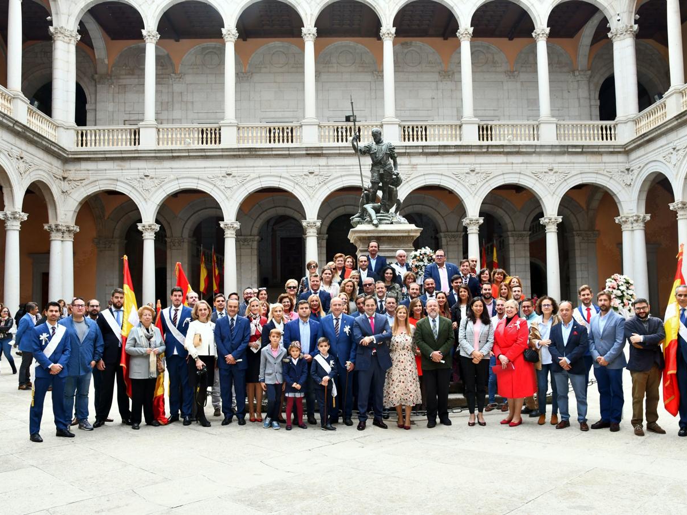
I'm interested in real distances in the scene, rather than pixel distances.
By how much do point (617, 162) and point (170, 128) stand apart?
16.2 m

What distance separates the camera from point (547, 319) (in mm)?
8002

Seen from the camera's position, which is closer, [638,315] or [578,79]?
[638,315]

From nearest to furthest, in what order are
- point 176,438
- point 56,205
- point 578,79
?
point 176,438, point 56,205, point 578,79

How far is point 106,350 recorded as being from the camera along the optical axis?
8127 mm

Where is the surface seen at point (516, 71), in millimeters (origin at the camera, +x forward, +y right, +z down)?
(27288, 7318, -7874)

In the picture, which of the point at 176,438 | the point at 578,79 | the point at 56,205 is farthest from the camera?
the point at 578,79

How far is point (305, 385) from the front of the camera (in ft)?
26.6

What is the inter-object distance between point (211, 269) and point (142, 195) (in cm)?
778

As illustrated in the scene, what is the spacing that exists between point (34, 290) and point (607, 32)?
85.0ft

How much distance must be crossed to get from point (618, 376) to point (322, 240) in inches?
772

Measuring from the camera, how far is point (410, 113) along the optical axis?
27134 millimetres

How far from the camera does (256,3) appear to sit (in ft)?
81.8

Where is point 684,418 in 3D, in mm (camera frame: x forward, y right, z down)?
(7066, 3769, 1779)

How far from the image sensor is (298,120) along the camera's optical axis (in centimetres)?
2691

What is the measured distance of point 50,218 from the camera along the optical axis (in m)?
22.6

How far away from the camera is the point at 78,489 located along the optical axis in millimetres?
5372

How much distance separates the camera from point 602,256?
89.0 ft

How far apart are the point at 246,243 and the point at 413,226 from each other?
15154mm

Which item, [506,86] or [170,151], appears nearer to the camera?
[170,151]

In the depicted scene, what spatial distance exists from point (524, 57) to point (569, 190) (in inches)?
236

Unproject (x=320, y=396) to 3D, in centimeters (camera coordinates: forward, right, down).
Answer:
(794, -28, 171)

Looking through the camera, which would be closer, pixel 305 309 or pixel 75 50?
pixel 305 309
